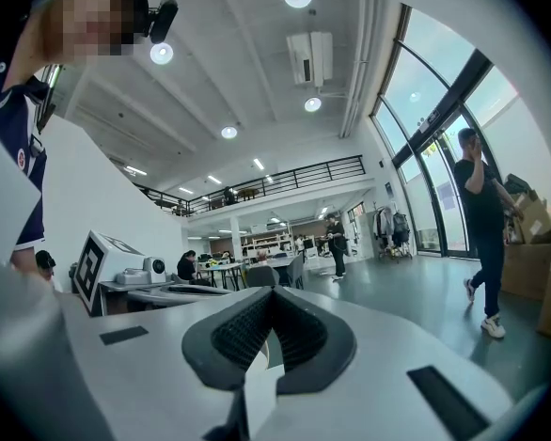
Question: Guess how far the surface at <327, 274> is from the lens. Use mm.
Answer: 3892 mm

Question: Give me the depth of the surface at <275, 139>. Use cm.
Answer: 544.3 cm

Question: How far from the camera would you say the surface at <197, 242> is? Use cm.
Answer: 836.8 cm

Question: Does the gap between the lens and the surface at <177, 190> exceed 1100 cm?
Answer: No

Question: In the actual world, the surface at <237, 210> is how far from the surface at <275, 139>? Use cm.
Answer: 334.2 cm

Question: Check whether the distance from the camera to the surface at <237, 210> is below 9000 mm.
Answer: Yes

